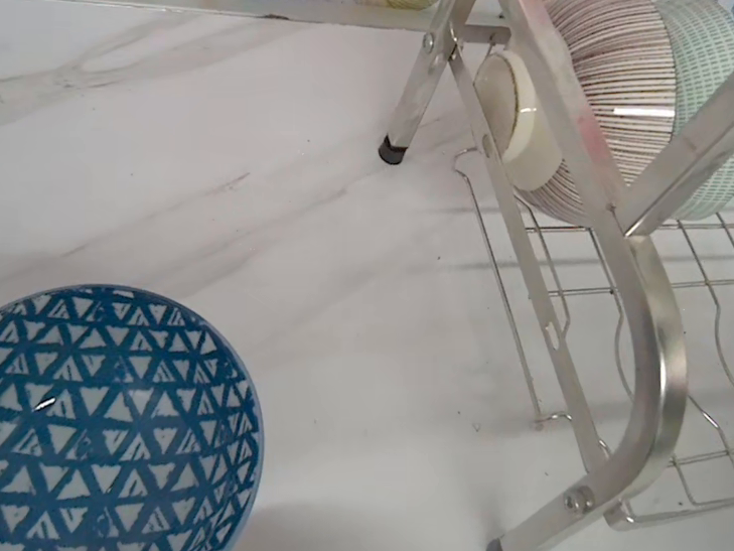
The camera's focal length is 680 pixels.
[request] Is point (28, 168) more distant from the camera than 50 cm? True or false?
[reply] False
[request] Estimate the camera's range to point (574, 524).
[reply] 25.3 cm
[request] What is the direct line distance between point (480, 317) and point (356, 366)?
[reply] 8.1 cm
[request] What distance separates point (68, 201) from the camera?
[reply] 34.6 cm
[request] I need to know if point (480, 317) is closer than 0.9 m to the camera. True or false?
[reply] True
